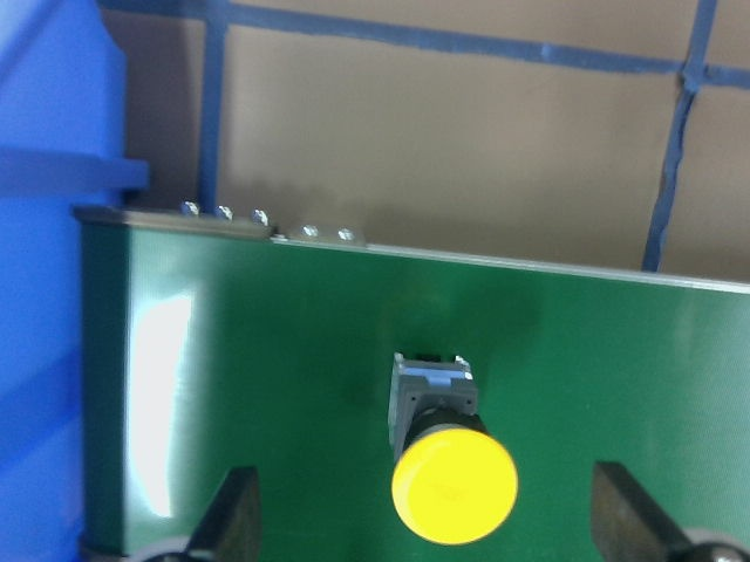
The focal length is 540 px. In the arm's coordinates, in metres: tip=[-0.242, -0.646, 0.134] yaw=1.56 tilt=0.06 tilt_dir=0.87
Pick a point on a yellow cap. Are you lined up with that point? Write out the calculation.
Yellow cap: pixel (454, 486)
Spot straight below the gripper: (417, 466)
Gap right in the image ≈ 0.011 m
Gap up in the image ≈ -0.007 m
Image right, in the arm's axes = (cos(yaw), sin(yaw)) = (cos(1.56), sin(1.56)) = (0.011, 1.000)
Image up, in the arm's axes = (-sin(yaw), cos(yaw)) = (-1.000, 0.011)
Move = gap right · image right + gap up · image up = 0.011 · (0.011, 1.000) + (-0.007) · (-1.000, 0.011) = (0.007, 0.011) m
New position = tip + move = (-0.242, -0.646) + (0.007, 0.011) = (-0.235, -0.635) m
Distance to move = √(0.007² + 0.011²) = 0.013 m
Lined up (within 0.02 m)? 0.013 < 0.02, so yes
